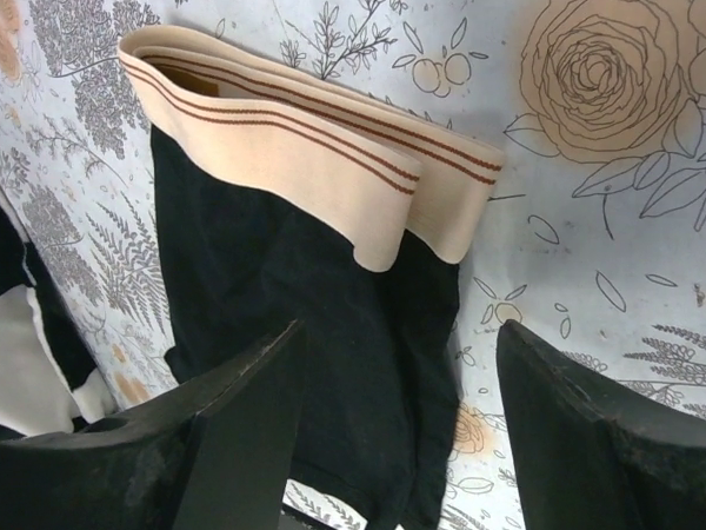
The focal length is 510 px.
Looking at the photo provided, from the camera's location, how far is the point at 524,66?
123 millimetres

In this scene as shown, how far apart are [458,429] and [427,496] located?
0.049m

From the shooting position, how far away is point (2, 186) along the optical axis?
1.553ft

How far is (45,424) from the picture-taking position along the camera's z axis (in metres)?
0.499

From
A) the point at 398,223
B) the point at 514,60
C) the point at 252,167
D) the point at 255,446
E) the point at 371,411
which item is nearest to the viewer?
the point at 255,446

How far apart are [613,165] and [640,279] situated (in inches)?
1.22

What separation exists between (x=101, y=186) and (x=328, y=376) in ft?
0.662

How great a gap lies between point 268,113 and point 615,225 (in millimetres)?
105

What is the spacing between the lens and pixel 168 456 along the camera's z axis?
0.067 meters

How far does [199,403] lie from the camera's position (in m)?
0.089

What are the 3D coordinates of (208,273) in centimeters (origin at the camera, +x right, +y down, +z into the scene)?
(-6.7, 0.4, 24.8)

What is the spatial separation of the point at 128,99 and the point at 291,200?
0.136m

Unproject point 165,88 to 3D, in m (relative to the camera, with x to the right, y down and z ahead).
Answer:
(-0.062, -0.059, 0.177)

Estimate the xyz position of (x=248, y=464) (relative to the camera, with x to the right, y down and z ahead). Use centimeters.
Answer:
(-1.9, 3.8, 9.8)

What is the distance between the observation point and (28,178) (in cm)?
41.4

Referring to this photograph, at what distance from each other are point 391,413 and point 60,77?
0.261 meters

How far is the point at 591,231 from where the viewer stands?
12.8cm

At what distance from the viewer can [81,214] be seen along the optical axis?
0.373 meters

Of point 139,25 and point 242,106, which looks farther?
point 139,25

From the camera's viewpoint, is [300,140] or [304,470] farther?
[304,470]

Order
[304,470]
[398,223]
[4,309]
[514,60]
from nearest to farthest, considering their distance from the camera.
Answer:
[514,60]
[398,223]
[304,470]
[4,309]

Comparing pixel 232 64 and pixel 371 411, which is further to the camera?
pixel 371 411

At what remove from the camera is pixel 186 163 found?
22.4 cm
